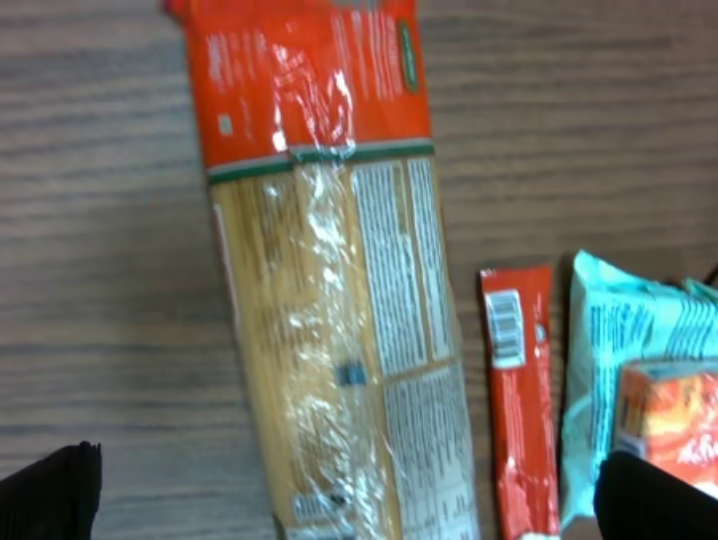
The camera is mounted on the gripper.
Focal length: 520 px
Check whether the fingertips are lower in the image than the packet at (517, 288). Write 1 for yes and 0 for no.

1.

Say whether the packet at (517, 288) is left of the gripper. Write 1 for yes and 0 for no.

0

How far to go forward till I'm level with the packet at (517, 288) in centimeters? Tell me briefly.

About 13.2 cm, forward only.

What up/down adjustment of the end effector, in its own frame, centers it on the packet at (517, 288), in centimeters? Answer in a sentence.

Go 2.3 cm down.

